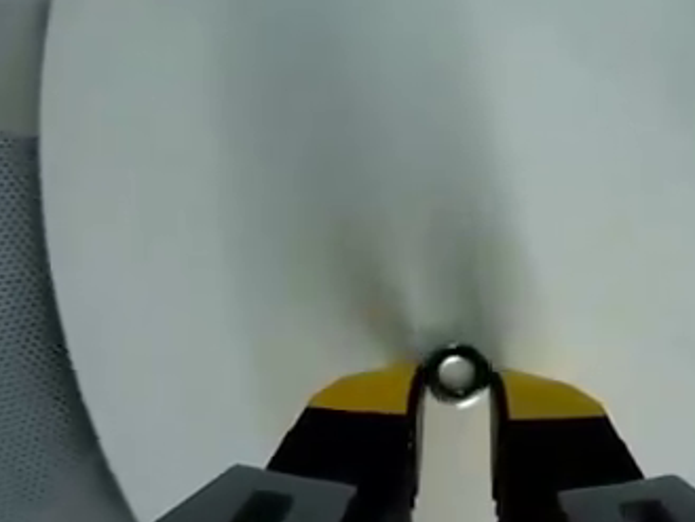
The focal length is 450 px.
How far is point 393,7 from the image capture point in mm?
119

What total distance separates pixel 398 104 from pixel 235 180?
54 mm

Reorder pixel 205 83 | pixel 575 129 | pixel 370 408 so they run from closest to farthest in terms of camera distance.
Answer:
pixel 370 408 → pixel 575 129 → pixel 205 83

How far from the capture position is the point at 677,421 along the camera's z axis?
110mm

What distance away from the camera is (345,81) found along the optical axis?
123 millimetres

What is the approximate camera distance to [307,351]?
0.429 feet

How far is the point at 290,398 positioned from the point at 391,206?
66mm

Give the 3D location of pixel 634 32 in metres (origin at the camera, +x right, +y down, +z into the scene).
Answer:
(0.087, -0.069, 0.104)

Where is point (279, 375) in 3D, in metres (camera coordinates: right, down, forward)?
(-0.021, 0.035, 0.133)

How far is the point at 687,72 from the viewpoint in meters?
0.101

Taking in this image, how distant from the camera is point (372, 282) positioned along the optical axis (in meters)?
0.125

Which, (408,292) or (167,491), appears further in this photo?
(167,491)

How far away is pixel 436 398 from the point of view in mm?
122

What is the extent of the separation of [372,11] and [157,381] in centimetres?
14.0

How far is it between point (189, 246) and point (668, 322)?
0.489 ft

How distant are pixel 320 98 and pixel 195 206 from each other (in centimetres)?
5.1

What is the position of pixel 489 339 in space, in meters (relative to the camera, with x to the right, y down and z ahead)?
(0.038, 0.023, 0.120)

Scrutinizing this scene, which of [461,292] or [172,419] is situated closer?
[461,292]

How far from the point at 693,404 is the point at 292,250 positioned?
0.136m

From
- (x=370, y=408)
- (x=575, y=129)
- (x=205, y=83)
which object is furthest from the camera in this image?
(x=205, y=83)

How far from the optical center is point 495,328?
119 mm

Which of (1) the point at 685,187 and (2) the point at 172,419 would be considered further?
(2) the point at 172,419

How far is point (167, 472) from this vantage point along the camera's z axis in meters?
0.147
